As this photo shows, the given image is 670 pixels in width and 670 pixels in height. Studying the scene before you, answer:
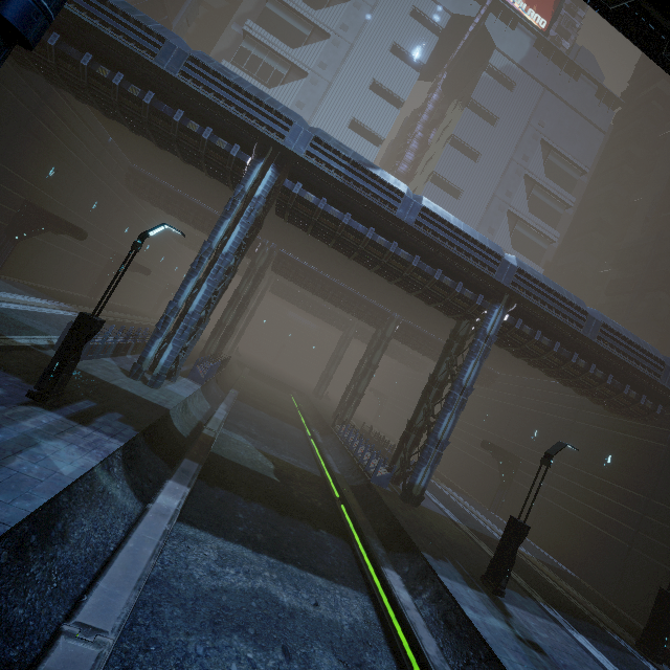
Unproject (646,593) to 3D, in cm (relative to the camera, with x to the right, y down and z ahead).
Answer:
(1589, 1317, 1709)

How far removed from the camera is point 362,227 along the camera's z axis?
53.4ft

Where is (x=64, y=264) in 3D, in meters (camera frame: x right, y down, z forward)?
(-21.62, -5.65, 26.77)

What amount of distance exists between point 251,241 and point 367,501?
46.9ft

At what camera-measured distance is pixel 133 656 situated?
5074mm

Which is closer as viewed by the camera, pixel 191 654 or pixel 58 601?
pixel 58 601

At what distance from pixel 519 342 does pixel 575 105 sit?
5231 centimetres

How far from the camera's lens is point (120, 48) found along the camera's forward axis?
13930 millimetres

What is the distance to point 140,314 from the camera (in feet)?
127

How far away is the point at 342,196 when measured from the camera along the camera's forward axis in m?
15.8

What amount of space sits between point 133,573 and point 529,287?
19.1 metres

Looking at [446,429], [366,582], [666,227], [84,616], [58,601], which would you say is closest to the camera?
[84,616]

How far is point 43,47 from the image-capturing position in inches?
545

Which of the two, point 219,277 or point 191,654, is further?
point 219,277

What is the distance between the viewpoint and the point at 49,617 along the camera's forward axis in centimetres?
493

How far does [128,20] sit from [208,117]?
4.73 m

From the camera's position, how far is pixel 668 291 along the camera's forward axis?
36.7m

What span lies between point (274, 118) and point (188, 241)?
32350mm

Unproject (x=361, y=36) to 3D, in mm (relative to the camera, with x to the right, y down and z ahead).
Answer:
(3409, -38169, 42781)

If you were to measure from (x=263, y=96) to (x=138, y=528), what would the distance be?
55.3 feet

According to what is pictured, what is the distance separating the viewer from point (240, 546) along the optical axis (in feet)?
29.0

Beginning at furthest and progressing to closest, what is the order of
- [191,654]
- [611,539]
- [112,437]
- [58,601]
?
[611,539]
[112,437]
[191,654]
[58,601]
